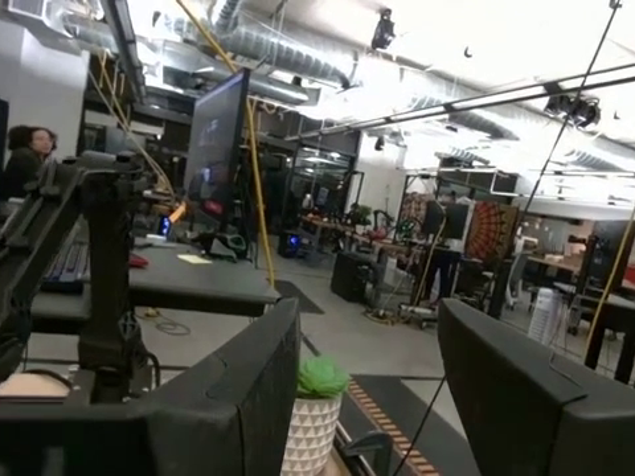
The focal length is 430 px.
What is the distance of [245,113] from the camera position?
0.999m

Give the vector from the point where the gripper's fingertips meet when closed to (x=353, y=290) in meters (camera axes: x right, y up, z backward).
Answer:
(0.424, -0.606, -5.008)

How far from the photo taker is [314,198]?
5775 mm

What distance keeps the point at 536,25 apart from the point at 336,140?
272.7 cm

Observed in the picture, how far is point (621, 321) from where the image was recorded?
2.556 meters

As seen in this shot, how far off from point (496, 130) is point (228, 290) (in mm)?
4959

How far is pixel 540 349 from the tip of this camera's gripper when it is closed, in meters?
0.042

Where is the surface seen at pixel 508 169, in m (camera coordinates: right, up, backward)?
(2.427, 0.864, -5.331)

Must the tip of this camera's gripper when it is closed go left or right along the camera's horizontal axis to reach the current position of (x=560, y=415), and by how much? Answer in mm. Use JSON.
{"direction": "right", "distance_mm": 18}

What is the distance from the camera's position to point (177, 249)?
1406 mm

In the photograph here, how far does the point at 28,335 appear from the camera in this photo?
418 mm

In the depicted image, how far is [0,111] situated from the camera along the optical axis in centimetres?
473.7

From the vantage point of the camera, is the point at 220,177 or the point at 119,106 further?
the point at 119,106

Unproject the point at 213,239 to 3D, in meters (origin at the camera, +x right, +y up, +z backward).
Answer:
(-0.345, -0.007, -1.443)

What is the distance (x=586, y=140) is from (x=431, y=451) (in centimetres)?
424.1

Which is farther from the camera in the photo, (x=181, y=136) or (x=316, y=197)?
(x=316, y=197)

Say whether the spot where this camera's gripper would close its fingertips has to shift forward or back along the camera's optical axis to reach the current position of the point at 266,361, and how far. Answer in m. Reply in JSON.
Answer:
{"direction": "back", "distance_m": 0.036}

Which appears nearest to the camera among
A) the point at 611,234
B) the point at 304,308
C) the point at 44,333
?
the point at 44,333

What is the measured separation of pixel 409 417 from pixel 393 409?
11.8cm

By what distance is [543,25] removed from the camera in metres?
3.443

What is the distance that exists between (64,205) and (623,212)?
5.533 m

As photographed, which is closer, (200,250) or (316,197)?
(200,250)

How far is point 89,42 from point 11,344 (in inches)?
201.11

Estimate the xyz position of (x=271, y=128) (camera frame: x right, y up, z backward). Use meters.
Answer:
(-0.589, 1.419, -5.608)

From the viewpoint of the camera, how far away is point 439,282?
4.782 m

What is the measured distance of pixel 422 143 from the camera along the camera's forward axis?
18.374ft

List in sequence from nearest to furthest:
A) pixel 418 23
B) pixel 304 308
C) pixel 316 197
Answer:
pixel 418 23 < pixel 304 308 < pixel 316 197
